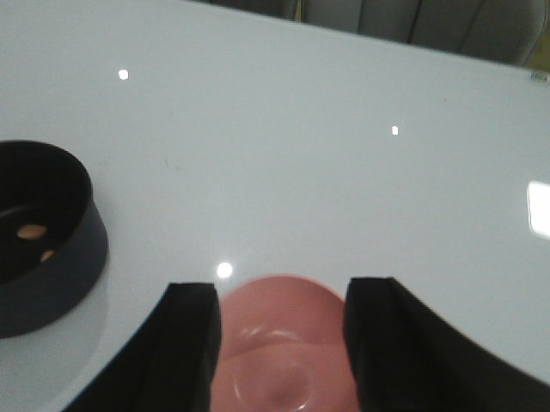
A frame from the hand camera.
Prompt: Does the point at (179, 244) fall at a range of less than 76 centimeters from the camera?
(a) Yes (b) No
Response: a

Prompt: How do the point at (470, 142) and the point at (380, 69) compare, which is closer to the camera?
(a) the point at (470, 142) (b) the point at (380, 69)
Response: a

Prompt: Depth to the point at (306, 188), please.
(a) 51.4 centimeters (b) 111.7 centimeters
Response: a

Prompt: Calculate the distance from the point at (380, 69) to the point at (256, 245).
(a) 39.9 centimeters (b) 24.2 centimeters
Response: a

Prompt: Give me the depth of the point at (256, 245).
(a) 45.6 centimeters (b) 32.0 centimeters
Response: a

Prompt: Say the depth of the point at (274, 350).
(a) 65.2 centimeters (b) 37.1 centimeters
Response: b

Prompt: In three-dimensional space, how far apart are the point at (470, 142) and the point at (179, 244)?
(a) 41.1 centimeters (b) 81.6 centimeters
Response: a

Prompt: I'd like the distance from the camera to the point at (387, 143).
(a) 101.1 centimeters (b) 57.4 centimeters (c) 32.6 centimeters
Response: b

